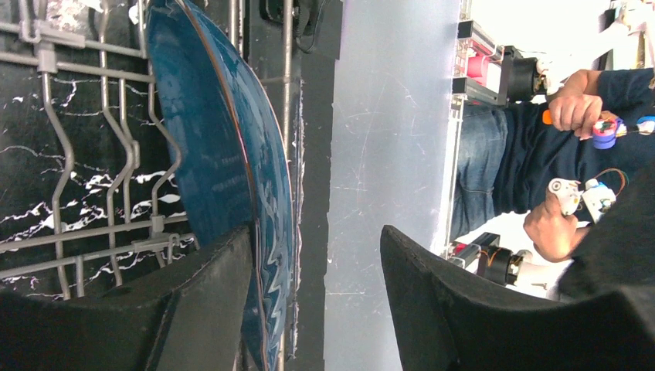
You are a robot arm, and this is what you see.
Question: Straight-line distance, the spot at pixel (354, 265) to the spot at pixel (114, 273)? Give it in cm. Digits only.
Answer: 31.4

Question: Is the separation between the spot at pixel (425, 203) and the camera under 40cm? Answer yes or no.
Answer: no

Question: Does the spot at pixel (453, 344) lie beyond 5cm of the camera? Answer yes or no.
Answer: yes

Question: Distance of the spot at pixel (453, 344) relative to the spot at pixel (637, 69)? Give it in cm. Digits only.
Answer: 119.4

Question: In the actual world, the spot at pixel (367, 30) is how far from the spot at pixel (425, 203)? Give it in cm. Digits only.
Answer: 35.0

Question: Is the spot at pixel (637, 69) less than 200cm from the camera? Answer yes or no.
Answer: yes

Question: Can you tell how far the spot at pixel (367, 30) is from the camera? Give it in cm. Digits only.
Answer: 42.6

